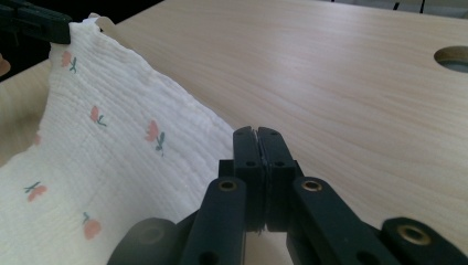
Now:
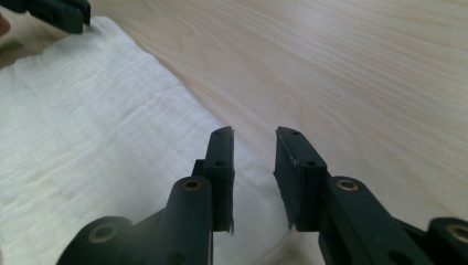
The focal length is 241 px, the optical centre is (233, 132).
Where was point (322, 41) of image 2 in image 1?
hidden
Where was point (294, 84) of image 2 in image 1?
hidden
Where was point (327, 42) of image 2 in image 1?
hidden
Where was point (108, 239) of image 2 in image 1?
on the gripper
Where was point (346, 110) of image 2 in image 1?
hidden
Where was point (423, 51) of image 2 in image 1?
[352, 154]
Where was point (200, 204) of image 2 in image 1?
on the gripper
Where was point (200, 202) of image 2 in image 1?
on the gripper
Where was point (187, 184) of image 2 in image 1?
on the gripper
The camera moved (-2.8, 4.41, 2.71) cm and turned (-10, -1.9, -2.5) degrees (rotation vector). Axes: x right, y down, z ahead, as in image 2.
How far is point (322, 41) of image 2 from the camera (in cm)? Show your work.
Same point in image 1: hidden, so can't triangulate
Depth by eye ~ 18.5 cm
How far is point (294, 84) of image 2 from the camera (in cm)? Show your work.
Same point in image 1: hidden, so can't triangulate
Depth by eye ~ 16.7 cm
